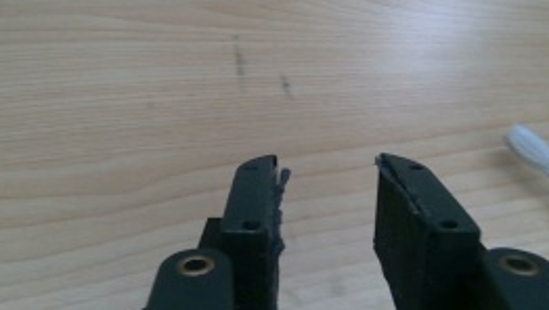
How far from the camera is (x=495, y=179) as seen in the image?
0.20m

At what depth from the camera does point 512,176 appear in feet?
0.65

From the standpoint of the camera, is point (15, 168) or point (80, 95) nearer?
point (15, 168)

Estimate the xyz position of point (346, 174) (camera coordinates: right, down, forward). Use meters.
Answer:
(0.031, 0.009, 0.193)

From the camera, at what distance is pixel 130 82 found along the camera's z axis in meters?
0.22

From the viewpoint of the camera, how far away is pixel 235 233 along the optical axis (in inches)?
2.99

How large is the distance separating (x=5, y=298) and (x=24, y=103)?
0.298 ft

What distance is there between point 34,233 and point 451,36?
22.8 cm

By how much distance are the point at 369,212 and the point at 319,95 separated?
66 millimetres

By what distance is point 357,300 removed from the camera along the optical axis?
0.524ft

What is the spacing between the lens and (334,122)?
0.689 ft

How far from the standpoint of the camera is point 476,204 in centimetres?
18.8

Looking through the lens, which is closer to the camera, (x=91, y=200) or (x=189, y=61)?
(x=91, y=200)

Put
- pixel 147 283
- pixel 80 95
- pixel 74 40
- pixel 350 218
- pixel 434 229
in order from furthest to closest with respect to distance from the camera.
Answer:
pixel 74 40 > pixel 80 95 > pixel 350 218 > pixel 147 283 > pixel 434 229

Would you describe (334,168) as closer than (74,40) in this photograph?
Yes

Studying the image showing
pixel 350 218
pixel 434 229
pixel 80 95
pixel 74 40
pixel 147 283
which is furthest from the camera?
pixel 74 40

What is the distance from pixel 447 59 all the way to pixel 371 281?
13.7 centimetres

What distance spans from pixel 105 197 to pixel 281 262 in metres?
0.07

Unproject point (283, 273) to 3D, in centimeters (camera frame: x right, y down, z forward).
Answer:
(0.3, 4.3, 16.4)

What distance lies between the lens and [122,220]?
17.3 cm

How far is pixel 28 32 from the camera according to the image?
23.3cm

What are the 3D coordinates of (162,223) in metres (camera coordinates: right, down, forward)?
(-0.043, 0.026, 0.174)
